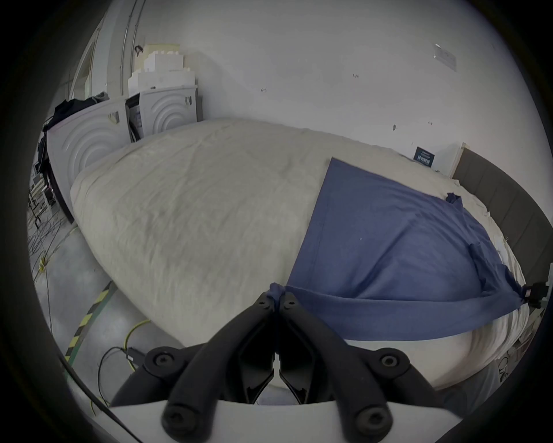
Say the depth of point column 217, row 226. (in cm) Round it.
Around 22 centimeters.
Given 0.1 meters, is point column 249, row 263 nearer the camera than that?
No.
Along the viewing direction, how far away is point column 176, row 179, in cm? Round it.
Around 31 centimeters.
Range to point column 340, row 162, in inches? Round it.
Around 17 inches.
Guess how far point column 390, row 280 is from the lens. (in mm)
Around 165 millimeters.
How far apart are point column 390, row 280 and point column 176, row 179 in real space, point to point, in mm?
Around 422 millimeters.
